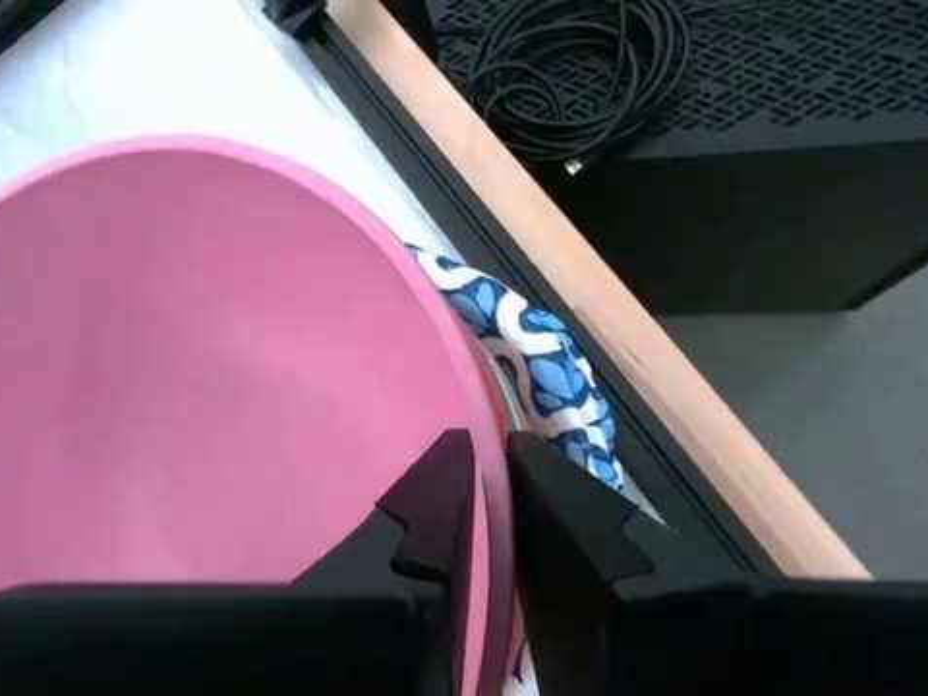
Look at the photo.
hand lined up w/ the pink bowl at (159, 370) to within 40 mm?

No

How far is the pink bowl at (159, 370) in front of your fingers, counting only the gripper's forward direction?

4.7 cm more.

